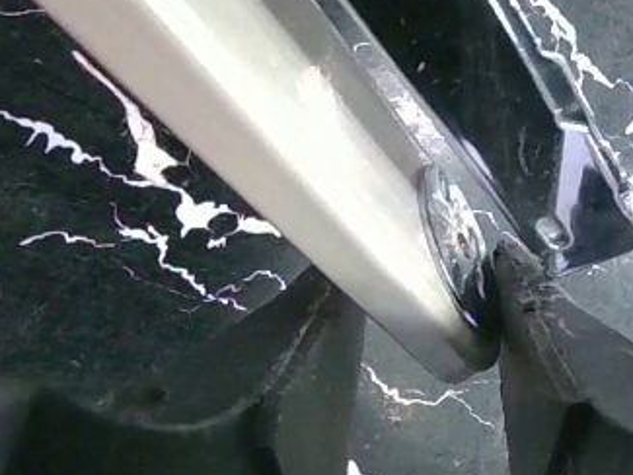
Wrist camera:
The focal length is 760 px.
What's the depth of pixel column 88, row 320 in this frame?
The depth is 190 mm.
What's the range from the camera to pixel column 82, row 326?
Its depth is about 190 mm.
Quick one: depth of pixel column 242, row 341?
Somewhere near 97 mm.
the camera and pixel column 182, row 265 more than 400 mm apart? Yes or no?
no
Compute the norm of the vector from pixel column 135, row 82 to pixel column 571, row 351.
It's about 57 mm.
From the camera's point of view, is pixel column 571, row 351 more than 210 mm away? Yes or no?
no
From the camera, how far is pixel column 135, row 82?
That's 74 mm.
